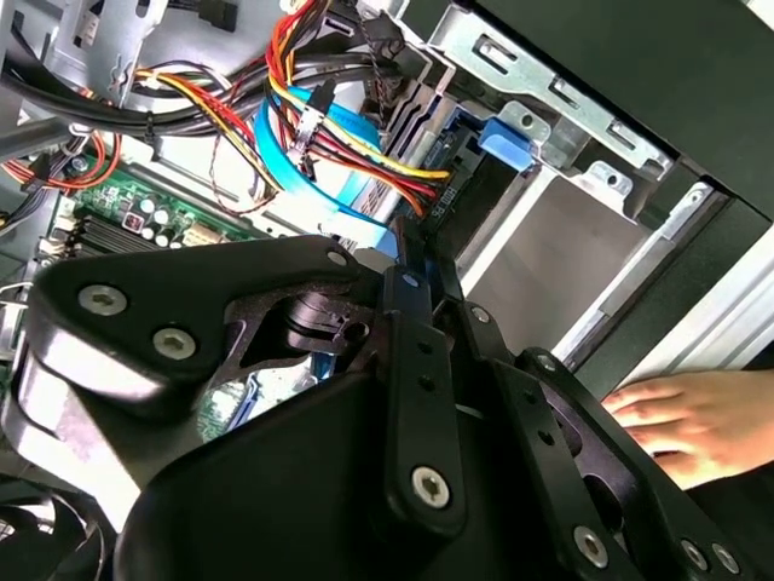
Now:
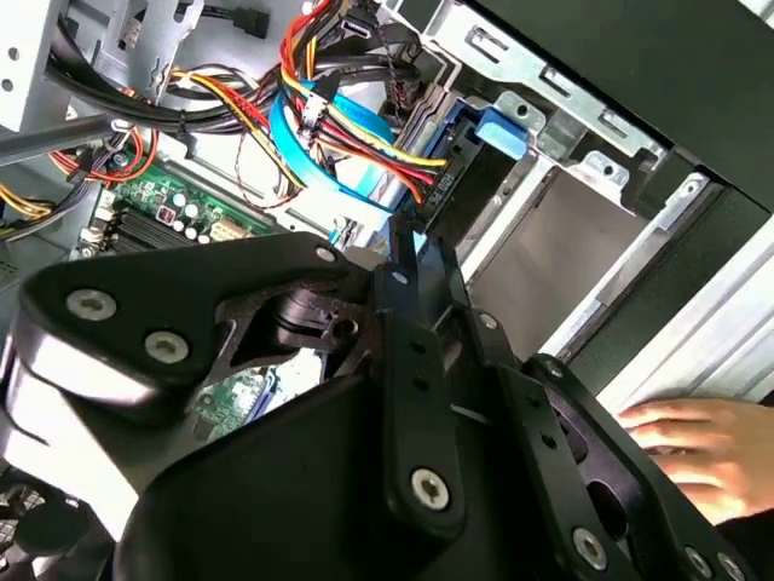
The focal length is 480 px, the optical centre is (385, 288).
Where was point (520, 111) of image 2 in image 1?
[525, 122]
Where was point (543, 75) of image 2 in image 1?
[552, 86]
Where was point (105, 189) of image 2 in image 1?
[64, 196]
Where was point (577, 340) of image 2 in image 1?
[581, 350]
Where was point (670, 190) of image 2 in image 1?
[675, 200]
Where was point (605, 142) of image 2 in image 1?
[611, 152]
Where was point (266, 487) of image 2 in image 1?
on the gripper
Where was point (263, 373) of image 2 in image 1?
[243, 381]
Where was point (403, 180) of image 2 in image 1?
[402, 193]
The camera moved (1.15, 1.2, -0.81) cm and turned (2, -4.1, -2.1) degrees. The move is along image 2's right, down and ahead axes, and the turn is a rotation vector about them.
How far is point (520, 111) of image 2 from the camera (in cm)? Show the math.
In image 1: (525, 122)
Lens distortion: small
Without the rotation = (525, 122) rotated by (-2, 4.1, 2.1) degrees = (567, 143)
Disparity in x = 567 - 520 = 47 px
Pixels from centre = 567 - 385 = 182 px
Depth = (focal length * move right - pixels from centre * move ahead) / disparity = (480 * 1.15 - 182 * (-0.81)) / 47 = (552 - (-147.42)) / 47 = 699.42 / 47 = 14.9 cm
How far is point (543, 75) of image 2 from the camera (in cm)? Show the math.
In image 1: (552, 86)
Lens distortion: small
Without the rotation = (552, 86) rotated by (-2, 4.1, 2.1) degrees = (596, 107)
Disparity in x = 596 - 543 = 53 px
Pixels from centre = 596 - 385 = 211 px
Depth = (focal length * move right - pixels from centre * move ahead) / disparity = (480 * 1.15 - 211 * (-0.81)) / 53 = (552 - (-170.91)) / 53 = 722.91 / 53 = 13.6 cm
